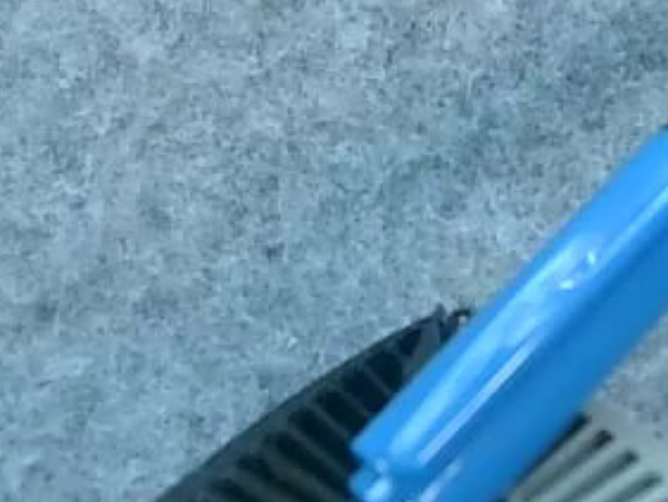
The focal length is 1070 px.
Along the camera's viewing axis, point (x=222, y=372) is 6.3 inches out.
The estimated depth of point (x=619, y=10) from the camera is 5.7 inches.
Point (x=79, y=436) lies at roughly 6.5 inches from the camera.
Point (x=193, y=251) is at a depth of 6.3 inches.
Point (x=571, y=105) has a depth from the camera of 5.7 inches.
